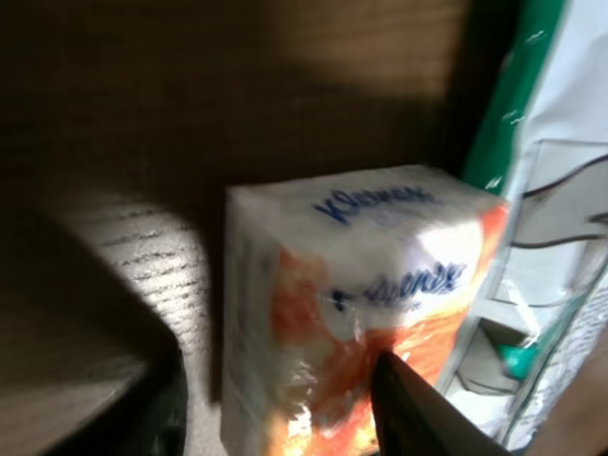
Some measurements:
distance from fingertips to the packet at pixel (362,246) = 2 in
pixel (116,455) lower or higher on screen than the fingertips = lower
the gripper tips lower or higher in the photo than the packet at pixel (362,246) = lower
